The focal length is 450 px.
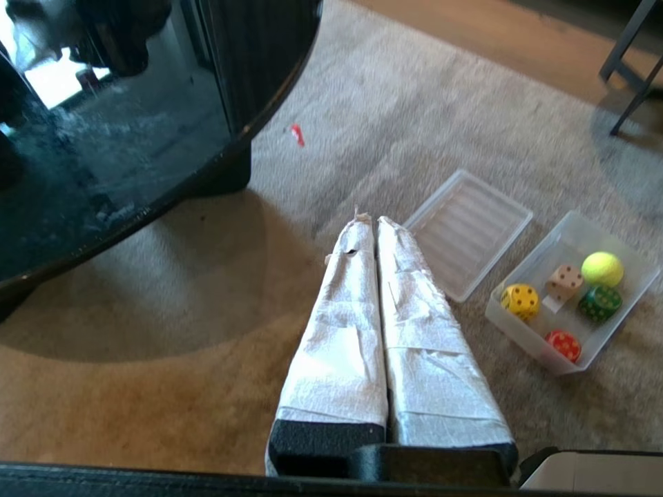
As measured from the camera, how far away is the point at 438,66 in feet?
3.90

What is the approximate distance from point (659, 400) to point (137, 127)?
88.0cm

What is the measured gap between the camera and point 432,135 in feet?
3.44

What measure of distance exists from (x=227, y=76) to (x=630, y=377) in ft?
2.60

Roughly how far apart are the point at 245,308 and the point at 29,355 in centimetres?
37.9

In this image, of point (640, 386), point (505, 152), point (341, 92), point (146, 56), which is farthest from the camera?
point (341, 92)

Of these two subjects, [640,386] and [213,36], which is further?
[640,386]

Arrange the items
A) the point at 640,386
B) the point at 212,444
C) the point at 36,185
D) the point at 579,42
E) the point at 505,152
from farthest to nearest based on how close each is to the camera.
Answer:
the point at 579,42
the point at 505,152
the point at 640,386
the point at 212,444
the point at 36,185

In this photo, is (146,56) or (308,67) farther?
(308,67)

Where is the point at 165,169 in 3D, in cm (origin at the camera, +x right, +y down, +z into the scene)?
(-15.5, -7.3, 41.5)

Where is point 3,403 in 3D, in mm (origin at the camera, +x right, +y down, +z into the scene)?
(-542, 256, 724)

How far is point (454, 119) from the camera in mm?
1079

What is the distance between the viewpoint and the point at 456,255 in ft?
2.87

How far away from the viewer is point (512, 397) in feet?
2.41

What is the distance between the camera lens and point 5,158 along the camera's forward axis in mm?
424

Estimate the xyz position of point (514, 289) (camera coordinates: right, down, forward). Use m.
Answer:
(0.321, 0.073, 0.782)

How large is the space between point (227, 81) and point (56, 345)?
0.59m

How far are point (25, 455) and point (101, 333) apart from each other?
0.21 m

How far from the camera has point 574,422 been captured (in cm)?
71.5

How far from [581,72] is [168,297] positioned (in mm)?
1175

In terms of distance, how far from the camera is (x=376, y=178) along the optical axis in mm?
977

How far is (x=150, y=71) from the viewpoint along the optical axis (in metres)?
0.49

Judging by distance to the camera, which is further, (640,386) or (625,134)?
(625,134)
